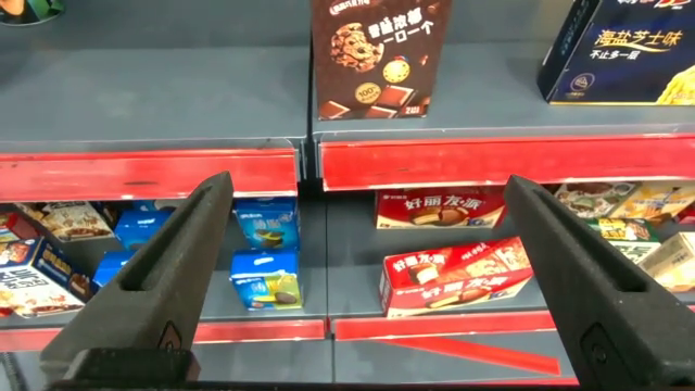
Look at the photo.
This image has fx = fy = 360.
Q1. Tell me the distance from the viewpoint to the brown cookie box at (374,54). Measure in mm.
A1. 252 millimetres.

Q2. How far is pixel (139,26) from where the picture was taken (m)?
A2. 0.407 metres.

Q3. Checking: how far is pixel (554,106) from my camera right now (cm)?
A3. 30.7 centimetres.

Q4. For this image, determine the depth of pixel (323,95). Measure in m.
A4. 0.279 metres.

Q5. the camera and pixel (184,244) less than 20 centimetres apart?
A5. Yes.

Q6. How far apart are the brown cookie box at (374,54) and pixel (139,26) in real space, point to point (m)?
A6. 0.314 metres.

